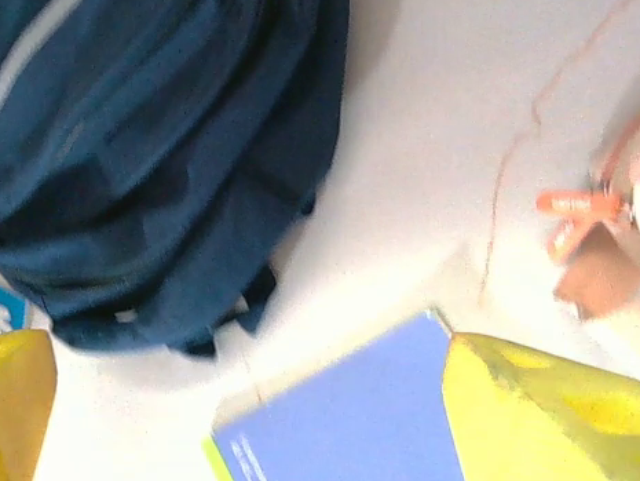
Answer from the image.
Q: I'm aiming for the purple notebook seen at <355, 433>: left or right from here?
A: right
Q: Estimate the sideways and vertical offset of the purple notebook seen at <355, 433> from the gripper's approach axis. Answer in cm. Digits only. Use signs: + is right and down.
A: [5.0, 15.1]
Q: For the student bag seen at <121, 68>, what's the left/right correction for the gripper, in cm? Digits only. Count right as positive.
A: -5.9
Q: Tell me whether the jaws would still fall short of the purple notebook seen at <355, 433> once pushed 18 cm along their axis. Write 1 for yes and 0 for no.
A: 0
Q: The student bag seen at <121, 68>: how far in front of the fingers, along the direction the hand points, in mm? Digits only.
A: 174
